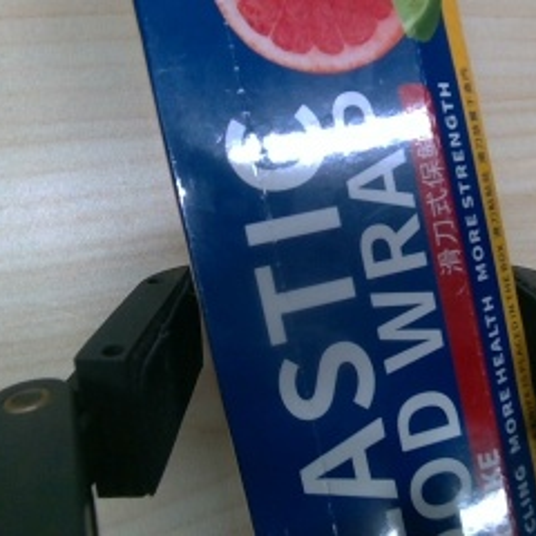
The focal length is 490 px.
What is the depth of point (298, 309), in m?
0.07
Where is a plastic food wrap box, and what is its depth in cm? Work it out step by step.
Position in the image: (318, 94)
Endpoints: (198, 295), (501, 236)
Size in the image = √((501 − 198)² + (295 − 236)²) = 309 px
Actual size ≈ 4.6 cm
Depth = focal length × actual size ÷ size in the image = 490 × 4.6 ÷ 309 = 7.3 cm
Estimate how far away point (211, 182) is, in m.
0.07
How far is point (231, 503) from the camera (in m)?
0.12
